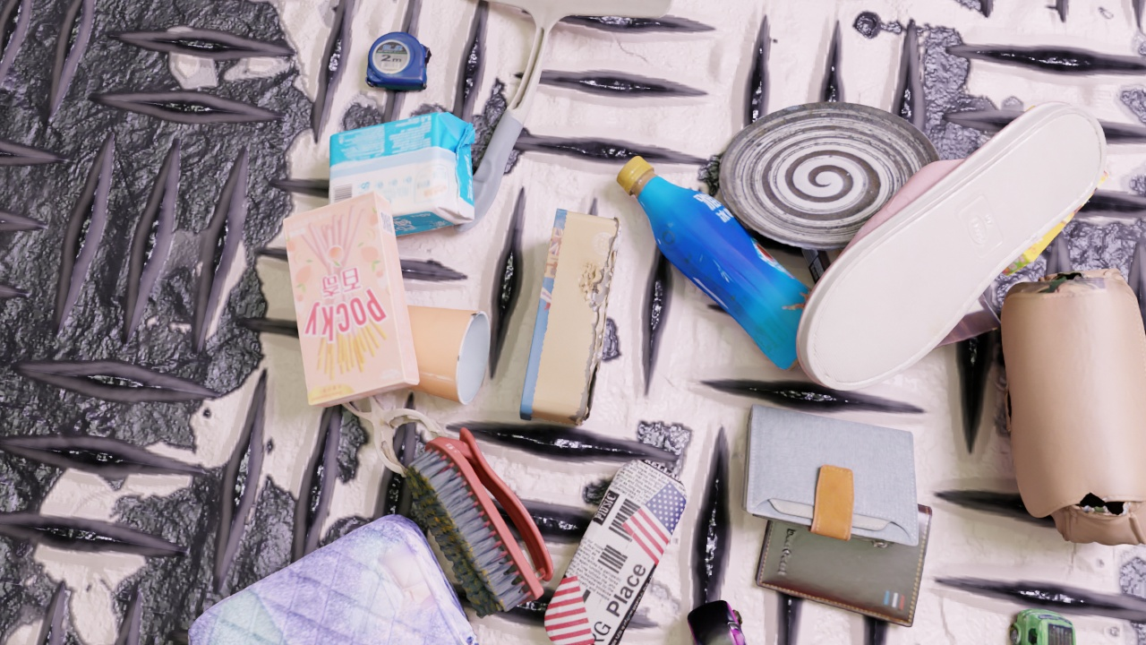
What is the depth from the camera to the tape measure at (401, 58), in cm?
76.6
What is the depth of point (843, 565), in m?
0.643
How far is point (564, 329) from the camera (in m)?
0.640
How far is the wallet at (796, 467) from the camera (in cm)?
64.0
